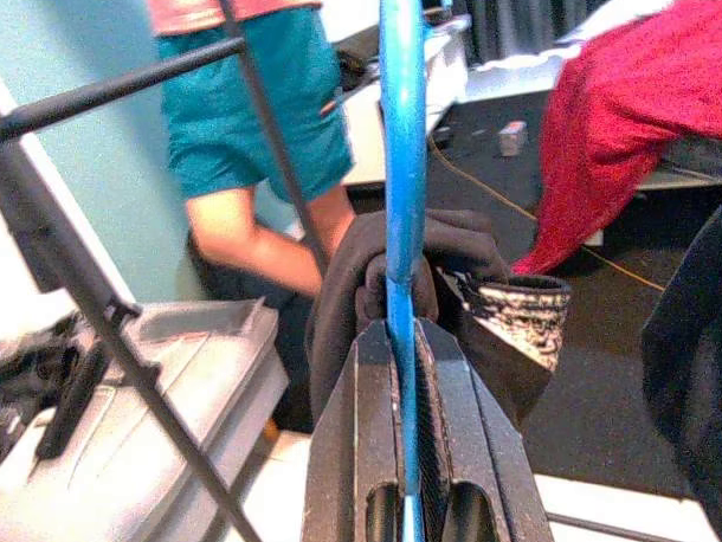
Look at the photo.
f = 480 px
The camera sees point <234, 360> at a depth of 86 centimetres.
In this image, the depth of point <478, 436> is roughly 7 centimetres.
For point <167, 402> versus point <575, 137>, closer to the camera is point <167, 402>.
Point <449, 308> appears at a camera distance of 13 centimetres.
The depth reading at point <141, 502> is 66 centimetres.
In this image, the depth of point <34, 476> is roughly 70 centimetres.
